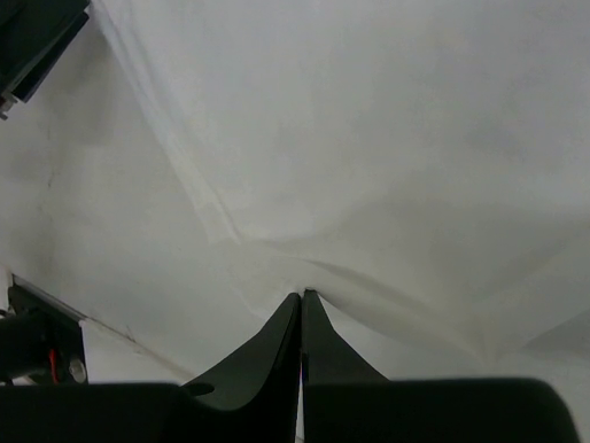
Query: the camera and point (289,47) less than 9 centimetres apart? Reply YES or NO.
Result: NO
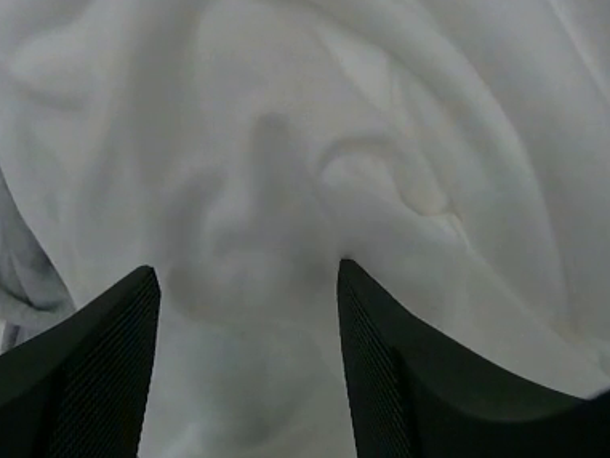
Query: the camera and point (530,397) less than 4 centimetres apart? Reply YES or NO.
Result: NO
